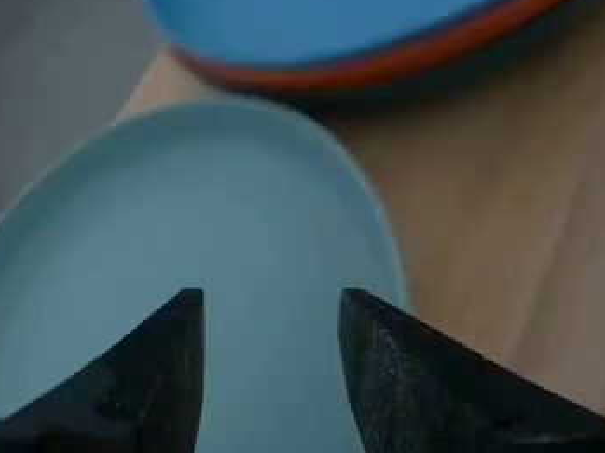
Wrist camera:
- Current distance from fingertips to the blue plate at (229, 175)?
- ~4.6 inches
